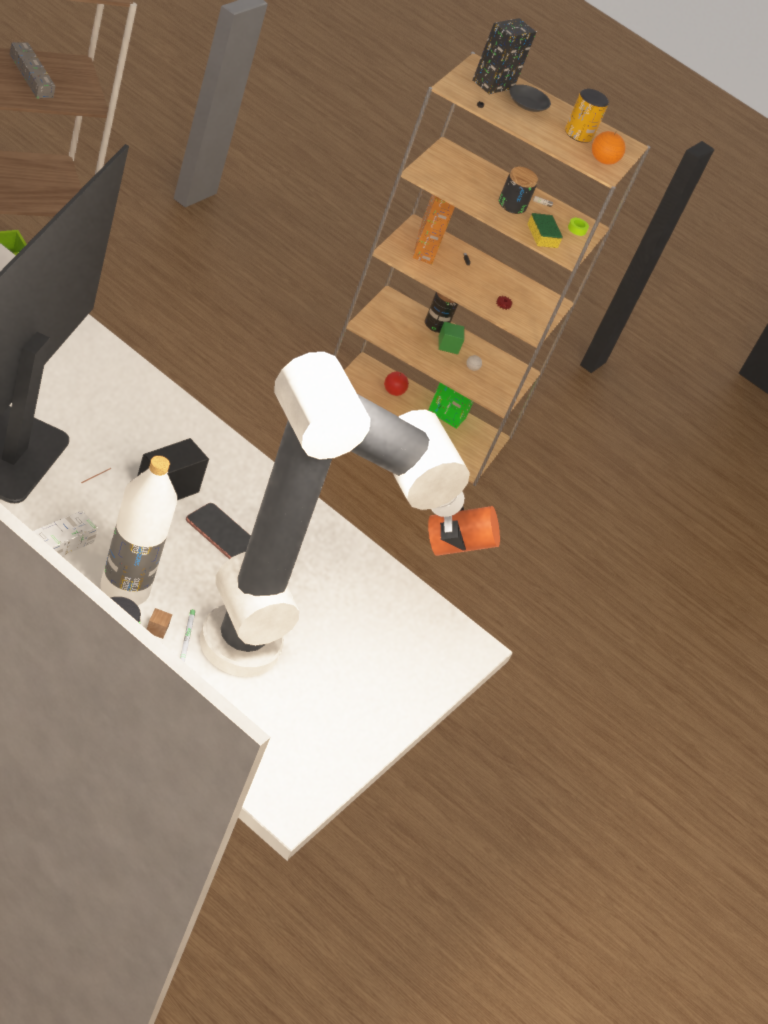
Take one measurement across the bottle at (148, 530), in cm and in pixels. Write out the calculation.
Actual size ≈ 8.4 cm
Endpoints: (117, 522), (166, 535)
Apparent size = √((166 − 117)² + (535 − 522)²) = 51 px
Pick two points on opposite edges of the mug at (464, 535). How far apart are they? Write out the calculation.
Actual size ≈ 6.8 cm
Endpoints: (461, 511), (466, 550)
Apparent size = √((466 − 461)² + (550 − 511)²) = 39 px
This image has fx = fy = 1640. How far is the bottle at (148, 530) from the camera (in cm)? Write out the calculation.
Depth = focal length × actual size ÷ apparent size = 1640 × 8.4 ÷ 51 = 270.1 cm
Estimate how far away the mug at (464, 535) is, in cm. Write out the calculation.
Depth = focal length × actual size ÷ apparent size = 1640 × 6.8 ÷ 39 = 285.9 cm
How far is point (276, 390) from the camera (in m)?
2.480
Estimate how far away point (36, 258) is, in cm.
266.8
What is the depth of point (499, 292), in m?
4.362
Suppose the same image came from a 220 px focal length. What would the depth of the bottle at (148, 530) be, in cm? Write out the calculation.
Depth = focal length × actual size ÷ apparent size = 220 × 8.4 ÷ 51 = 36.2 cm
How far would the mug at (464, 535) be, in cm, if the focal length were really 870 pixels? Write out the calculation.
Depth = focal length × actual size ÷ apparent size = 870 × 6.8 ÷ 39 = 151.7 cm
